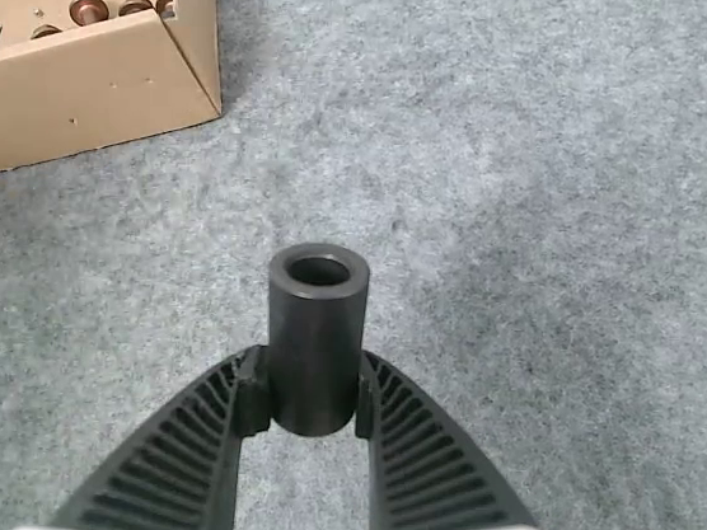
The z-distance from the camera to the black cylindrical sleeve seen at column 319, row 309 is 11 centimetres.
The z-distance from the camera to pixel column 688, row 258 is 23 centimetres.
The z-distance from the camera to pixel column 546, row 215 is 24 centimetres.
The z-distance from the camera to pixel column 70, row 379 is 24 centimetres.
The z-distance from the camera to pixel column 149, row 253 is 26 centimetres.
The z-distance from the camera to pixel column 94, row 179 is 29 centimetres.
